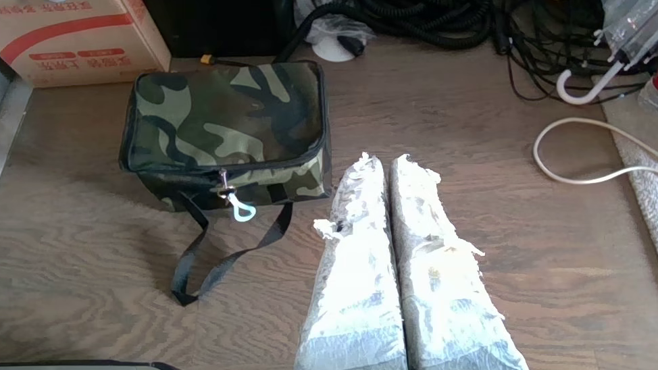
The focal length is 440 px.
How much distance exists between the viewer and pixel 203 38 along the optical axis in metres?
0.935

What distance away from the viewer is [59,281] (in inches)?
30.23

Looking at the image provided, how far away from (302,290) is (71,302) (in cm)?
39.5

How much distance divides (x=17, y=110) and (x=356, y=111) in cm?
72.4

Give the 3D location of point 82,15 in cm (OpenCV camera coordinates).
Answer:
(-44.1, -30.3, 80.9)

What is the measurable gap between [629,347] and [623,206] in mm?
238

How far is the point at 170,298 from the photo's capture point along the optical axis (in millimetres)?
733

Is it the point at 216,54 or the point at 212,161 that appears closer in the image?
the point at 212,161

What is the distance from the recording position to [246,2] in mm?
841

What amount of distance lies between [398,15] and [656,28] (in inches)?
18.26

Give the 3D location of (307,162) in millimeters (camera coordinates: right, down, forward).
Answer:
(-31, -33, 651)

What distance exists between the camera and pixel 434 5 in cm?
93.3

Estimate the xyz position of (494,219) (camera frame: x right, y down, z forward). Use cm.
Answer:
(28.5, 5.9, 74.1)

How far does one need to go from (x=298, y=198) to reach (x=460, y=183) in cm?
29.2

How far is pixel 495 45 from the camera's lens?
92.5 cm

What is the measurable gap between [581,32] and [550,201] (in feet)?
1.356

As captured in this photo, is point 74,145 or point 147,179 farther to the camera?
point 74,145

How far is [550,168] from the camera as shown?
0.775 m

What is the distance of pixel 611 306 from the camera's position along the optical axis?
0.653 metres

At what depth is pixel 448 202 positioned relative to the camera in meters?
0.760

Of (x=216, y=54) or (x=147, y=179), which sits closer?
(x=147, y=179)
